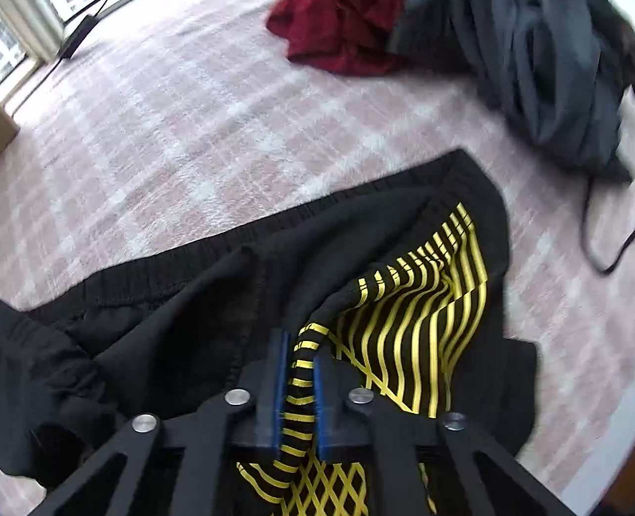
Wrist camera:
<question>In terms of depth, which comes first from the camera: the spot at (116, 169) or the shorts near (216, 313)? It may not be in the frame, in which case answer 'N/A'.</question>
<answer>Between the spot at (116, 169) and the shorts near (216, 313), the one more in the foreground is the shorts near (216, 313).</answer>
<question>Based on this photo, what's the distance between the spot at (143, 178) and the spot at (215, 358), in cm?</question>
<answer>Between the spot at (143, 178) and the spot at (215, 358), the distance is 11.7 centimetres.</answer>
